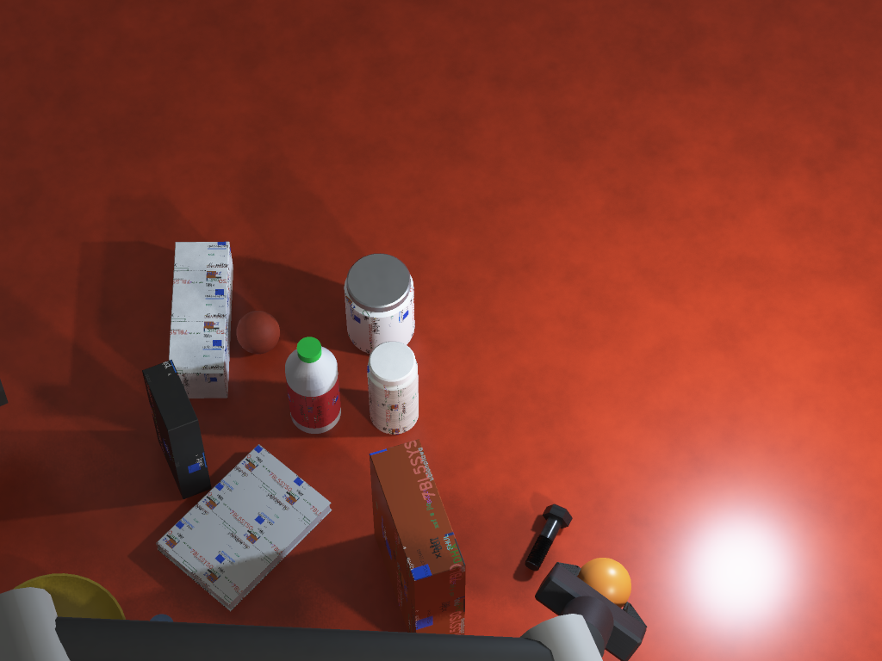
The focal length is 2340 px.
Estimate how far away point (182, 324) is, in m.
3.005
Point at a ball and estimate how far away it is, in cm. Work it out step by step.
Position in the image: (607, 579)
Endpoints: (587, 562), (630, 593)
Apparent size = sqrt((630 - 587)^2 + (593 - 562)^2) = 53 px
Real size: about 6.1 cm
Depth = focal length * real size / apparent size = 2340 * 6.1 / 53 = 269.3 cm
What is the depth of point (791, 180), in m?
3.196
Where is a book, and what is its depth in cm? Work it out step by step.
Position in the image: (244, 527)
Endpoints: (192, 578), (296, 474)
Apparent size = sqrt((296 - 192)^2 + (578 - 474)^2) = 147 px
Real size: about 18.8 cm
Depth = focal length * real size / apparent size = 2340 * 18.8 / 147 = 299.3 cm
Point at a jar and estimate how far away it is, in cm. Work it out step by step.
Position in the image: (379, 301)
Endpoints: (376, 253), (382, 341)
Apparent size = sqrt((382 - 376)^2 + (341 - 253)^2) = 88 px
Real size: about 11.5 cm
Depth = focal length * real size / apparent size = 2340 * 11.5 / 88 = 305.8 cm
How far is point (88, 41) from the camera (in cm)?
331.8
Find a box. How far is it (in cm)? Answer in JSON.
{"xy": [417, 541], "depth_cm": 267.7}
